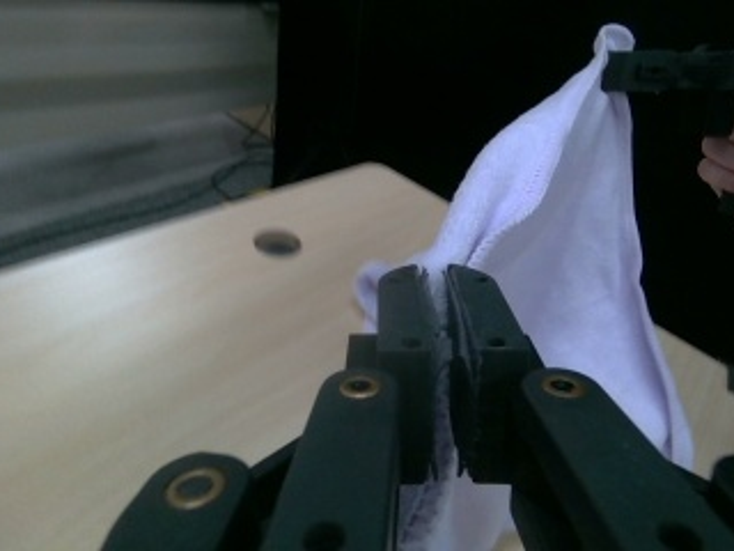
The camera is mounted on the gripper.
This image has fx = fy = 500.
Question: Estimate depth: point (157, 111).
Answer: Around 62.4 inches.

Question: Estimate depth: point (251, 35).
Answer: Around 67.6 inches.

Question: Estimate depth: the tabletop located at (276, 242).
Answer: Around 20.5 inches.

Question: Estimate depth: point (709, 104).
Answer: Around 11.8 inches.

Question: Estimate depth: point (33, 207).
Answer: Around 59.2 inches.

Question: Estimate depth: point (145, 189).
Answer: Around 68.1 inches.

